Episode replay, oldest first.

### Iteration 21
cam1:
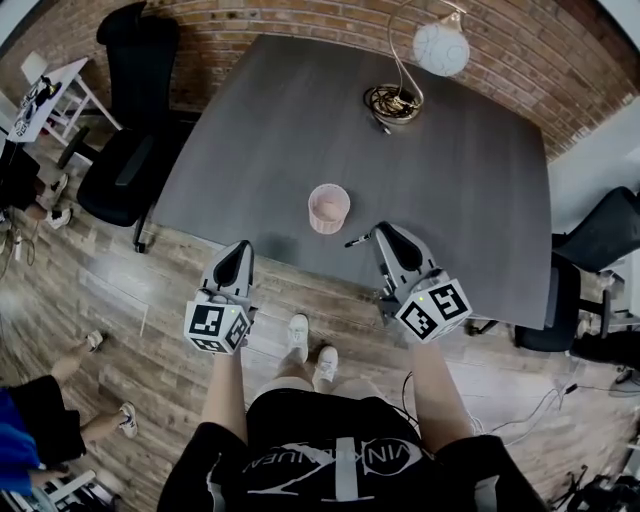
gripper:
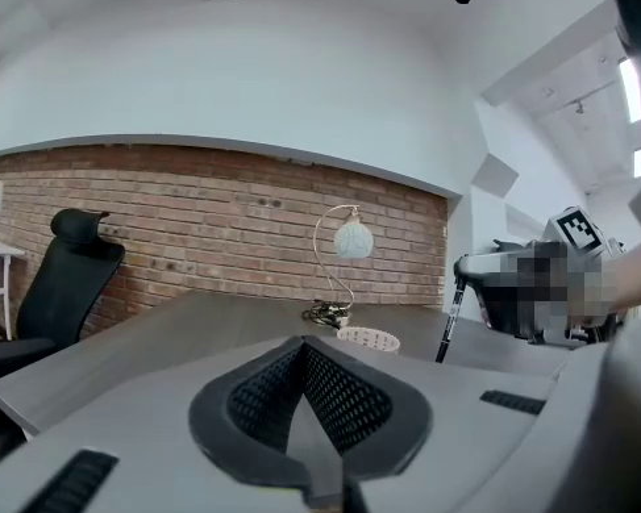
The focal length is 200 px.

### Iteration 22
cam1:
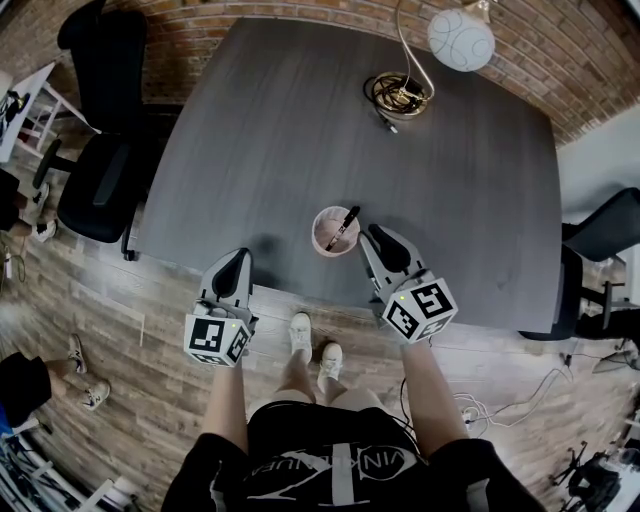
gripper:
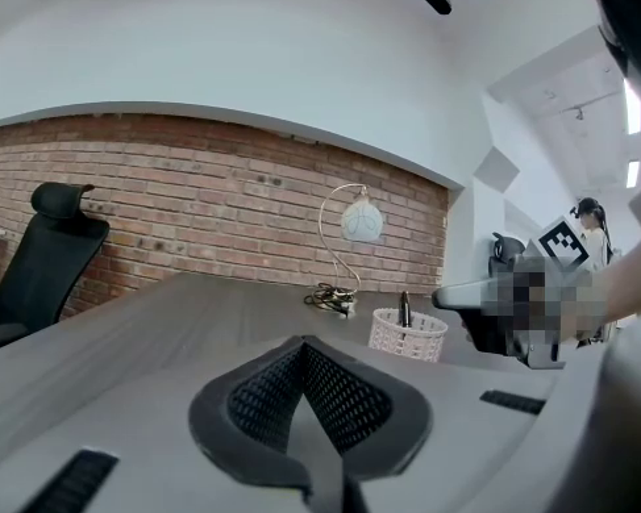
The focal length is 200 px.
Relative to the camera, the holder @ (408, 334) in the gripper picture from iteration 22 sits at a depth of 18.9 centimetres.
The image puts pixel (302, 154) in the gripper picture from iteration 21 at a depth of 84.2 centimetres.
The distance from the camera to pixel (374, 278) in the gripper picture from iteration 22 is 101.7 centimetres.
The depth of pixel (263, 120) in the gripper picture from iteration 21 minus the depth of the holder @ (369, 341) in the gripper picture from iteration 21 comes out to 45.9 centimetres.
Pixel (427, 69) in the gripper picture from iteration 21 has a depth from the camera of 105.1 centimetres.
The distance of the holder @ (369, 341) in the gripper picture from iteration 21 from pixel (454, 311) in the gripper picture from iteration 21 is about 13.0 centimetres.
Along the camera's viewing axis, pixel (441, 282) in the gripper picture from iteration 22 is 118.8 centimetres out.
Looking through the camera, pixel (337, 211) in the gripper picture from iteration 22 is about 93.2 centimetres away.
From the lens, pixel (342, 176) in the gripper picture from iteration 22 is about 92.9 centimetres away.
